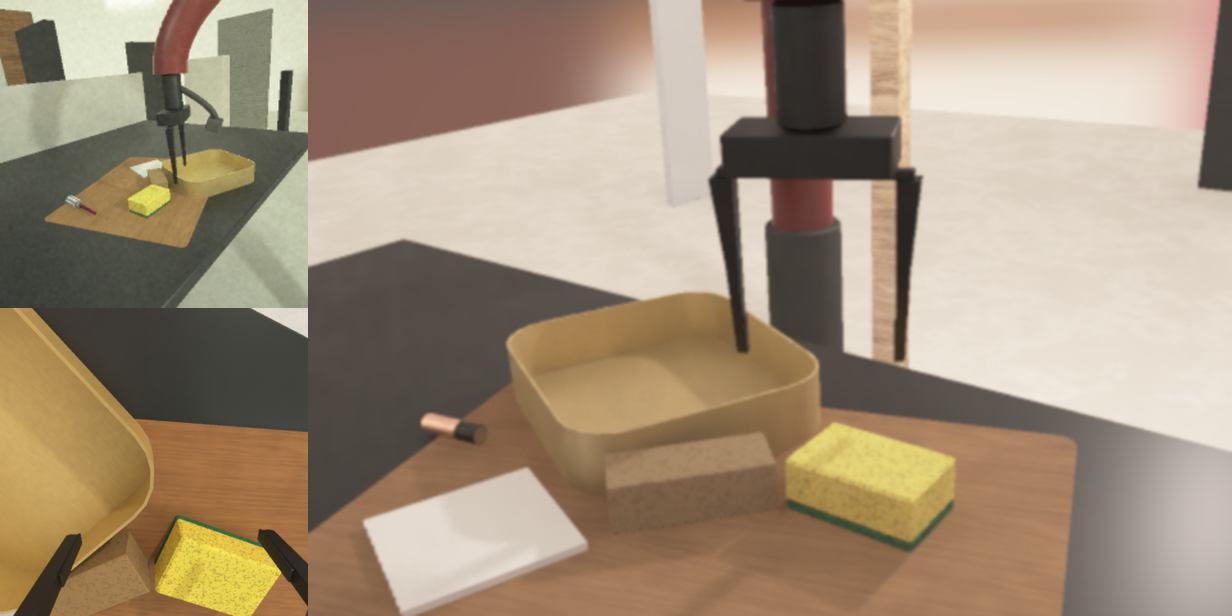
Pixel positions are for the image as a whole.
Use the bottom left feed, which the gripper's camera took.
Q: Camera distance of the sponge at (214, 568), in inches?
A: roughly 6.6 in
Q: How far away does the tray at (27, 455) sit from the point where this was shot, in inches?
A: roughly 6.7 in
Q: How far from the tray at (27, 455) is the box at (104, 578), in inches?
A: roughly 4.6 in
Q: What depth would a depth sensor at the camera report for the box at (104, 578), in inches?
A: roughly 6.7 in
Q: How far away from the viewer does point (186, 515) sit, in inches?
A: roughly 7.6 in
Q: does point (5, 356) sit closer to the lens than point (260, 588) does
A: yes
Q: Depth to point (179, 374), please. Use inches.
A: roughly 6.3 in
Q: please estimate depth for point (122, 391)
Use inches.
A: roughly 6.4 in
